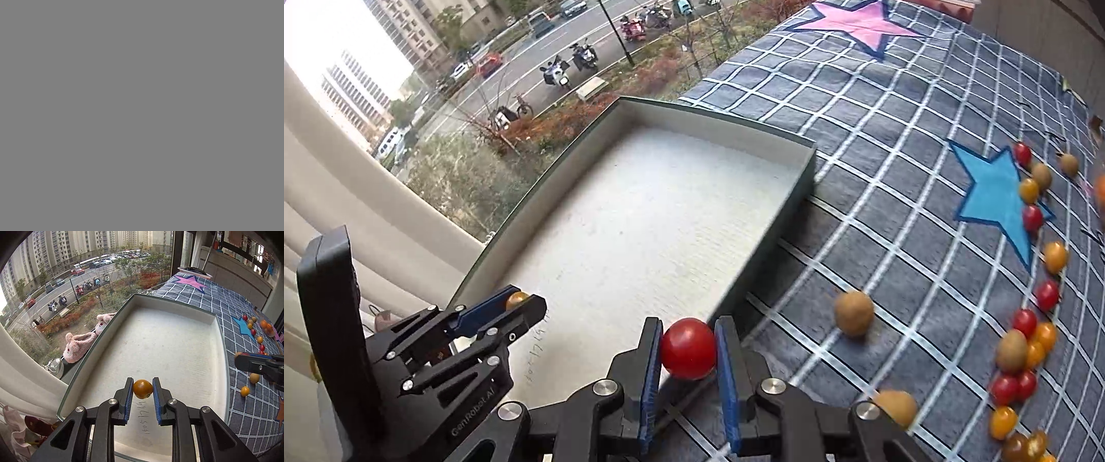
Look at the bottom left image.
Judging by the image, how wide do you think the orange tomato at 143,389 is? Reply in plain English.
Best guess: 21 mm.
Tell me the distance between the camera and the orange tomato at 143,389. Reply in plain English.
107 mm, roughly.
